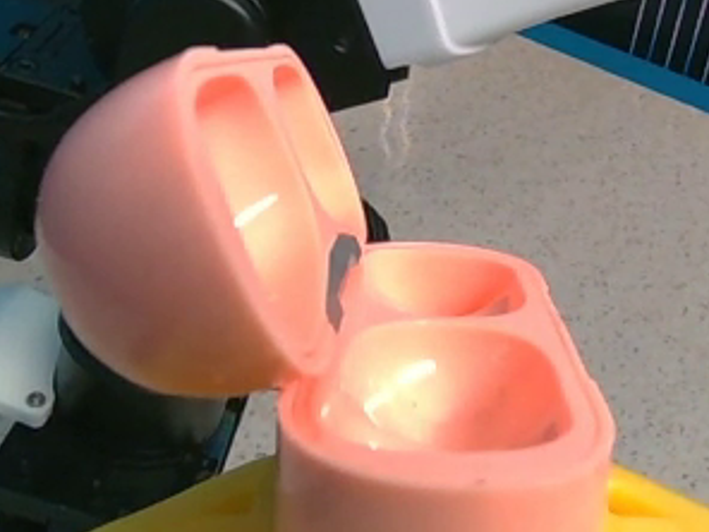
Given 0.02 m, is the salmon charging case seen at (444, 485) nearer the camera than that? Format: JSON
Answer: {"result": false}
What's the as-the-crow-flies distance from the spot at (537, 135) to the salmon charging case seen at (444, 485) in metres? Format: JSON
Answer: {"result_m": 0.66}
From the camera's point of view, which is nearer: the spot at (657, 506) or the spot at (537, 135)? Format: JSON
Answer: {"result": "spot at (657, 506)"}
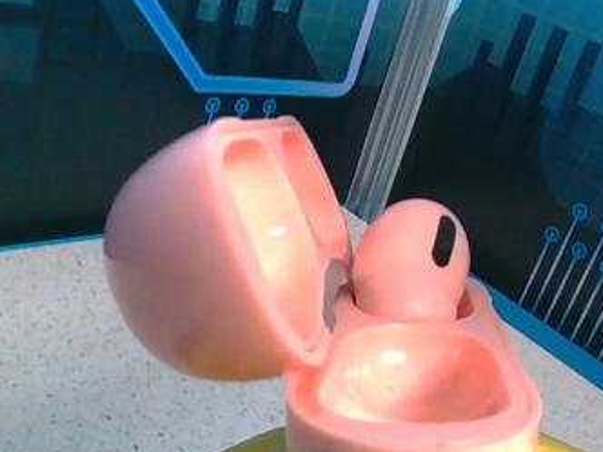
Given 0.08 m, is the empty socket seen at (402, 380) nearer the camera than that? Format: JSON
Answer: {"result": true}
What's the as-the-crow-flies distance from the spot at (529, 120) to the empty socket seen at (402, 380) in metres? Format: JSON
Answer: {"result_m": 0.76}
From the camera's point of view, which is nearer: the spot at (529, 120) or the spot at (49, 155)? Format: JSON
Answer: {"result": "spot at (49, 155)"}
